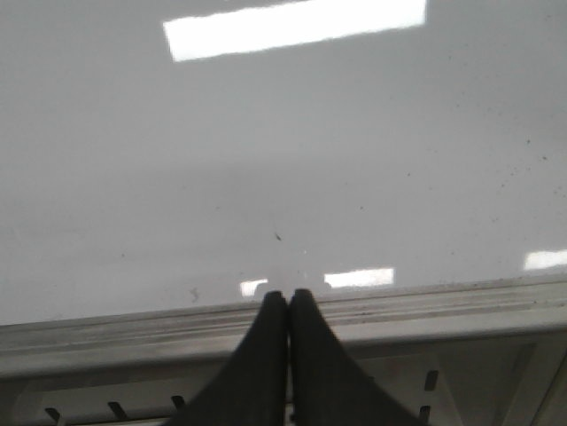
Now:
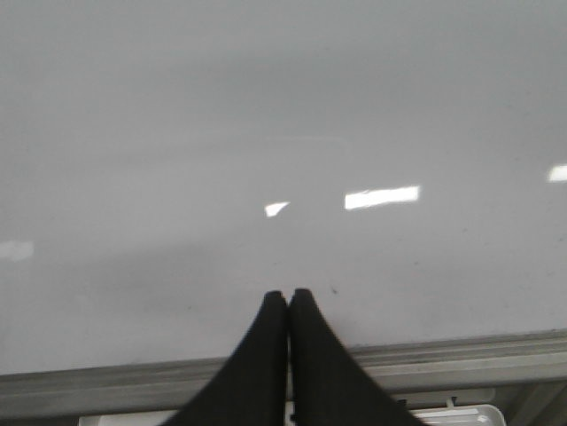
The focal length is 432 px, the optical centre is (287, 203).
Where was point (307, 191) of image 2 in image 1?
[254, 140]
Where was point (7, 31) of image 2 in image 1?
out of view
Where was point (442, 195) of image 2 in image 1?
[387, 148]
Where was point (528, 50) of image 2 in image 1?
[464, 16]
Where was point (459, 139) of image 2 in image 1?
[402, 95]
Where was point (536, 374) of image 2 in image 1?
[486, 325]
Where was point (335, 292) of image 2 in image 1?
[279, 247]
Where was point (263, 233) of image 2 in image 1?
[207, 182]
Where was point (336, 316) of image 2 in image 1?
[279, 273]
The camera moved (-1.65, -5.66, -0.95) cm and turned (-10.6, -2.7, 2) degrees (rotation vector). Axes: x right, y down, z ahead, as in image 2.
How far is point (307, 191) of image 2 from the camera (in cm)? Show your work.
Same point in image 1: (254, 140)
Lens distortion: small
Without the rotation = (254, 140) rotated by (10.6, 2.7, -2) degrees = (270, 56)
Disparity in y = 56 - 191 = -135 px
Pixels from centre = 56 - 203 = -147 px
Depth = (focal length * move down - pixels from centre * move ahead) / disparity = (432 * (-5.66) - (-147) * (-0.95)) / (-135) = (-2445.12 - 139.65) / (-135) = -2584.77 / (-135) = 19.1 cm
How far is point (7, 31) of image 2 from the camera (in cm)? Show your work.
Same point in image 1: out of view, so can't triangulate
Estimated depth ~ 19.2 cm
